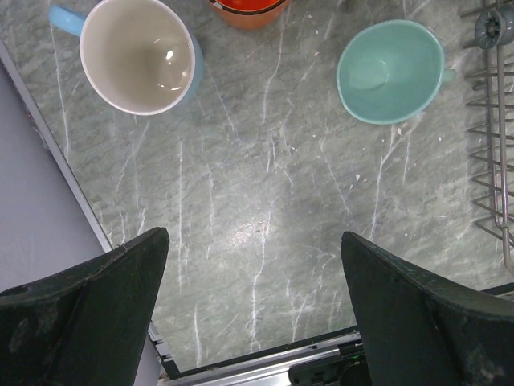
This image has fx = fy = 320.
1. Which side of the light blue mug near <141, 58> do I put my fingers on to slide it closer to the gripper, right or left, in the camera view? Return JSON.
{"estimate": "left"}
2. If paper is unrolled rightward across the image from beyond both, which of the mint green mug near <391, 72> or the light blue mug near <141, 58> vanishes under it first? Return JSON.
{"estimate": "the light blue mug"}
